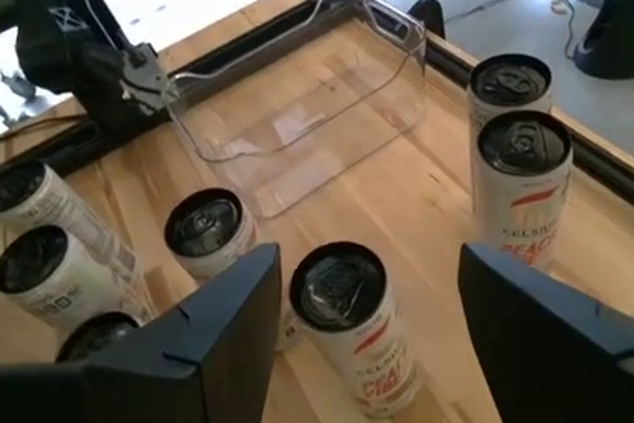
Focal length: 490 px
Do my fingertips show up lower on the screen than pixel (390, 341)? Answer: Nope.
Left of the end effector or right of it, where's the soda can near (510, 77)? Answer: Hmm, right.
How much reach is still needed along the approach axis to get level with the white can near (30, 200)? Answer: Still 252mm.
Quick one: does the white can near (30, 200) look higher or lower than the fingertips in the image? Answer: In the image, the white can near (30, 200) appears higher than the fingertips.
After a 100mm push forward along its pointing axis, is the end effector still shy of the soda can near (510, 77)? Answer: yep
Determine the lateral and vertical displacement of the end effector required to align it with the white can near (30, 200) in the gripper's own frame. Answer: It's 244mm left and 93mm down in the gripper's frame.
